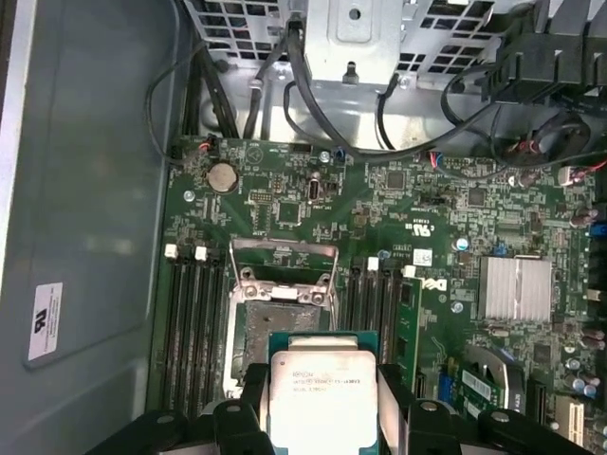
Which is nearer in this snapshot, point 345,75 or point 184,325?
point 345,75

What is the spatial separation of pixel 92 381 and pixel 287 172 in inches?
6.83

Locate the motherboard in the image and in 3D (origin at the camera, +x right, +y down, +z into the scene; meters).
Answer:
(427, 218), at (0.089, -0.009, 0.265)

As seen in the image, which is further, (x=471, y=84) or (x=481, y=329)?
(x=471, y=84)

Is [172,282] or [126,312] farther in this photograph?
[172,282]

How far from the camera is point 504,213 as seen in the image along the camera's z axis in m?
0.265

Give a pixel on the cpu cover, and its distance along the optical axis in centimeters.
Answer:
(285, 257), 26.4 centimeters

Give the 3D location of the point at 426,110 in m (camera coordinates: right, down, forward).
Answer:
(0.095, -0.092, 0.284)

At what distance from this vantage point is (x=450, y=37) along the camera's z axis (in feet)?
0.763

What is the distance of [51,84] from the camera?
0.137 m

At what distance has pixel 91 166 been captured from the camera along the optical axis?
0.573 feet

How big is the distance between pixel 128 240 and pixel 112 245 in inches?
0.74

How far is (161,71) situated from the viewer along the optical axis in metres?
0.249

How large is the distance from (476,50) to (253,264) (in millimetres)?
206

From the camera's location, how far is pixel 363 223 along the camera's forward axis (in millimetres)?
264

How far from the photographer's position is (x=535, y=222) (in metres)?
0.262

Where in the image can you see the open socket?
(270, 327)

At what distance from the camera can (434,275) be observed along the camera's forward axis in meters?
0.263

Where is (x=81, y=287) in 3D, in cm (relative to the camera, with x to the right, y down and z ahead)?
(-10.5, 2.7, 17.8)

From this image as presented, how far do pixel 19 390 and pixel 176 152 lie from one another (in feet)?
0.561
